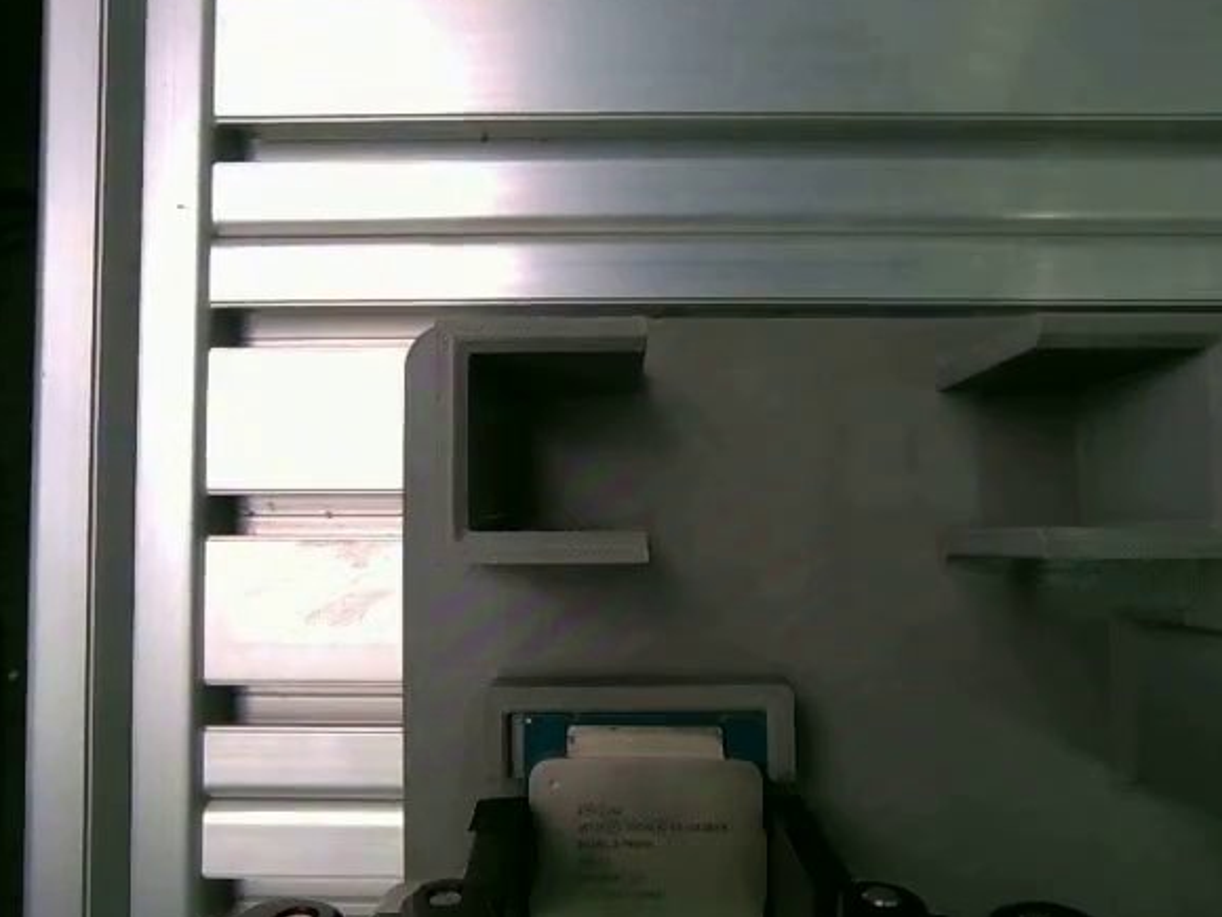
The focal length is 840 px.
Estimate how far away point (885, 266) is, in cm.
17.6
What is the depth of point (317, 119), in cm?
17.9
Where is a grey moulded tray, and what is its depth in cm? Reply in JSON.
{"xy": [1107, 418], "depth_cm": 15.4}
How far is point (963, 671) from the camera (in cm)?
16.6
